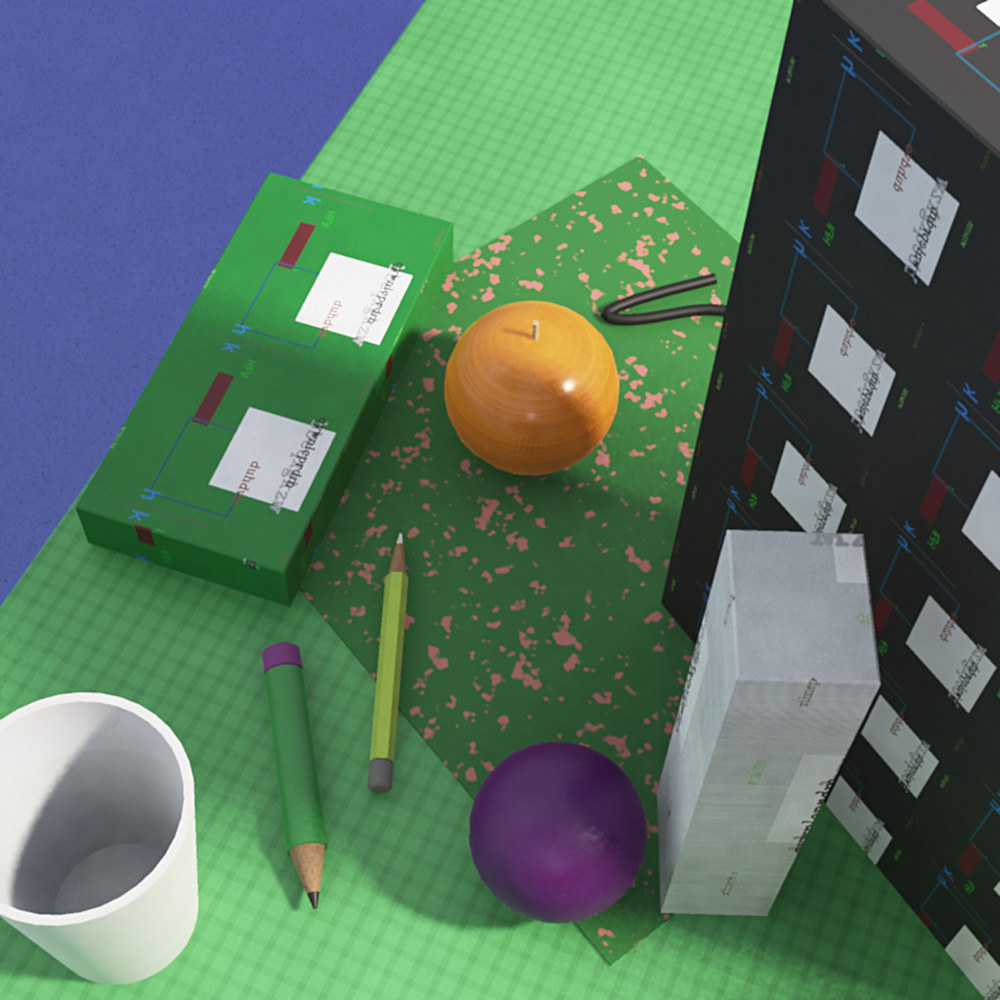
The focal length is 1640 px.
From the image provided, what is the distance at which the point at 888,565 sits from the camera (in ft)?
1.658

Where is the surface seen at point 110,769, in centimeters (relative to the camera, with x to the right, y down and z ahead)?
(-13.5, 9.4, 57.0)

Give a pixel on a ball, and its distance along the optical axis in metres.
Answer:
(557,832), 0.557 metres

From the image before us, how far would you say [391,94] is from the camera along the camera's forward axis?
32.84 inches

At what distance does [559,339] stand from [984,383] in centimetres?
26.6

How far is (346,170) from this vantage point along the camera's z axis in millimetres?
805

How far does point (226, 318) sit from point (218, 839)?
229mm

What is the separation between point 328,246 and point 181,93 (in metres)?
1.524

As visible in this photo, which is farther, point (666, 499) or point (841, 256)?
point (666, 499)

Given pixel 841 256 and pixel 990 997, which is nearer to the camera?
pixel 841 256

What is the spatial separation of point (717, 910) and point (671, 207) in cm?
35.0

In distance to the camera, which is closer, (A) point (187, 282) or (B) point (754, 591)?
(B) point (754, 591)

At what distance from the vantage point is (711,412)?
55.8 centimetres

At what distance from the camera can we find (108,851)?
2.002ft

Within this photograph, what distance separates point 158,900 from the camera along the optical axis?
1.714 feet

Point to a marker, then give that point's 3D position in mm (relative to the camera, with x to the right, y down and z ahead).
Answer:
[295, 764], at (-77, 100, 619)

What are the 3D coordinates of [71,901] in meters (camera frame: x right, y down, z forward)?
(-0.156, 0.146, 0.600)

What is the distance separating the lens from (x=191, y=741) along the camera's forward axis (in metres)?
0.639

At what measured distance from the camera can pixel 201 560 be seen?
2.173 feet
